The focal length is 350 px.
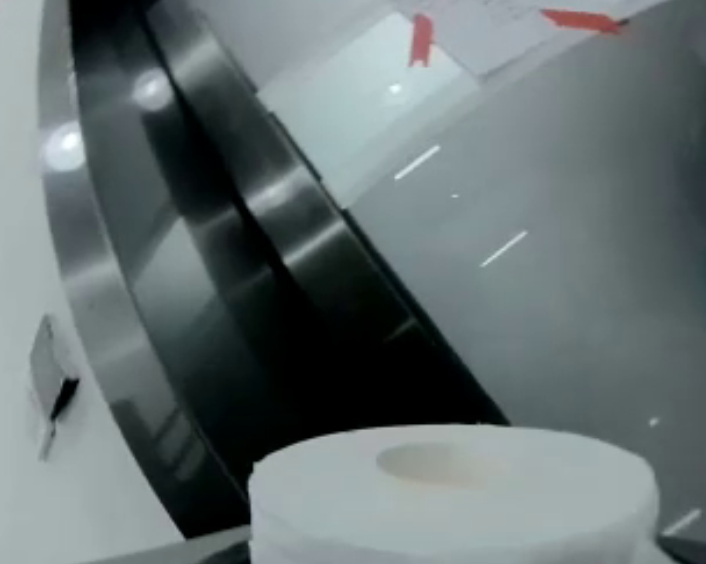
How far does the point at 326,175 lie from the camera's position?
0.436m

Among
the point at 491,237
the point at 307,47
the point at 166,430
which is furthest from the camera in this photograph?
the point at 307,47

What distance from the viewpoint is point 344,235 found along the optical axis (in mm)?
402

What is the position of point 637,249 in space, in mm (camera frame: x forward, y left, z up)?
(280, -276, 47)

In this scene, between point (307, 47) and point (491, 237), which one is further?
point (307, 47)

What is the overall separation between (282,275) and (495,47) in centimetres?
36.7

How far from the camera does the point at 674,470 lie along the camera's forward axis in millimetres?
224

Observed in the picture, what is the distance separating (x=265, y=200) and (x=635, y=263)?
0.424m

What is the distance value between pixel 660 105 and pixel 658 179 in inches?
3.74

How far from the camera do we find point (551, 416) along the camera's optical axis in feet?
0.960

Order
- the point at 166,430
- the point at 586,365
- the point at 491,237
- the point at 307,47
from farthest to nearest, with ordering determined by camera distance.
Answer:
1. the point at 307,47
2. the point at 491,237
3. the point at 586,365
4. the point at 166,430

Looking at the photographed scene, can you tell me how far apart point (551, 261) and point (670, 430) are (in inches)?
8.67

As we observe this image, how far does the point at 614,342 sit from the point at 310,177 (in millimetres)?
383

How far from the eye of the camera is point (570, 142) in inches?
12.75

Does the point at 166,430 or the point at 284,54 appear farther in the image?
the point at 284,54

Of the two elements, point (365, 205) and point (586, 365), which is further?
point (365, 205)

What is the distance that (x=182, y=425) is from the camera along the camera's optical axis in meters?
0.196

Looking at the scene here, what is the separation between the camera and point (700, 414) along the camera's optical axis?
223 millimetres

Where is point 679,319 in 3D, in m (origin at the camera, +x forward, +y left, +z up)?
(0.251, -0.317, -0.021)

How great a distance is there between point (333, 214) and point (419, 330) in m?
0.164

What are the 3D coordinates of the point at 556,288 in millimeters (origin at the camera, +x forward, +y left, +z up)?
(310, -198, 0)

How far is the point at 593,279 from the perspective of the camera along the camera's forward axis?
29.5cm

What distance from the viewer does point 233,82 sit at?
51.4 cm
